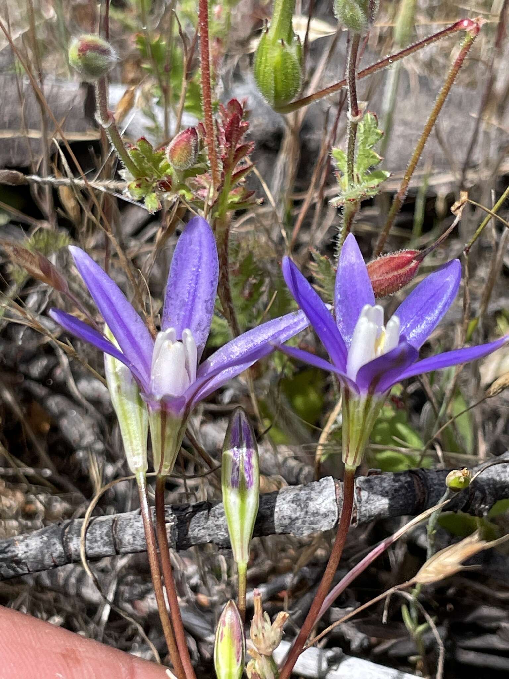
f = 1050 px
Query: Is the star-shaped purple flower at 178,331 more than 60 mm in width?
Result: No.
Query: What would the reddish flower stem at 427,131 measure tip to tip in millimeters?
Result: Around 40 mm.
